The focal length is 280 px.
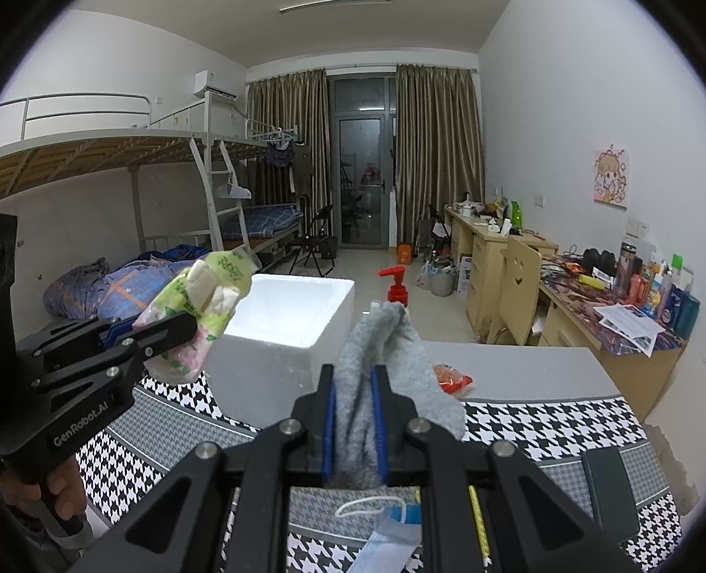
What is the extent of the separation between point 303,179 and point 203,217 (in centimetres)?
135.0

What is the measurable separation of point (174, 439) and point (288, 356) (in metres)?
0.243

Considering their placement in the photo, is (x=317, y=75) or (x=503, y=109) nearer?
(x=503, y=109)

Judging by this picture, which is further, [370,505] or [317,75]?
[317,75]

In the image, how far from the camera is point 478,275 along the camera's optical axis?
1.802 metres

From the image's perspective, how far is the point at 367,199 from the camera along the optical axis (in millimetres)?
3810

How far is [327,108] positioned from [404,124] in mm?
1065

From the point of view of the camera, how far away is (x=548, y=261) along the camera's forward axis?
105.5 centimetres

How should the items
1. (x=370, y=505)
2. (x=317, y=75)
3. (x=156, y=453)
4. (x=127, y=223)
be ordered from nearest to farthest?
(x=370, y=505) → (x=156, y=453) → (x=127, y=223) → (x=317, y=75)

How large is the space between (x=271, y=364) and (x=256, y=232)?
9.693 ft

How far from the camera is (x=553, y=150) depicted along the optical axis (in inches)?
55.89

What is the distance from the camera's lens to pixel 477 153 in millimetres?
3101

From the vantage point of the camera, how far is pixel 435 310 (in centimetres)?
225.6

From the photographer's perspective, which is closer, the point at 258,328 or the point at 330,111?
the point at 258,328

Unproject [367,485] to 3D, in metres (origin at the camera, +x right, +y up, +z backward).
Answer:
(0.006, -0.078, -0.089)

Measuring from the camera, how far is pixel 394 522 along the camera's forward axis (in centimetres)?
15.2

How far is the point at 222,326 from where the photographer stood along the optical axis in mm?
161

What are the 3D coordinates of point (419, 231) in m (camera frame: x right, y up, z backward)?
(0.835, 0.704, -3.412)

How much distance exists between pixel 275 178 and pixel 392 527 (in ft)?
13.395

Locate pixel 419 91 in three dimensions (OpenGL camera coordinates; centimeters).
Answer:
(87.4, 259.4, -295.5)

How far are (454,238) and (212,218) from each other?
7.428 feet

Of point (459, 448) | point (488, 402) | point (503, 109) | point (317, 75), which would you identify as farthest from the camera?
point (317, 75)

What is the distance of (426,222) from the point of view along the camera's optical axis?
10.530 ft
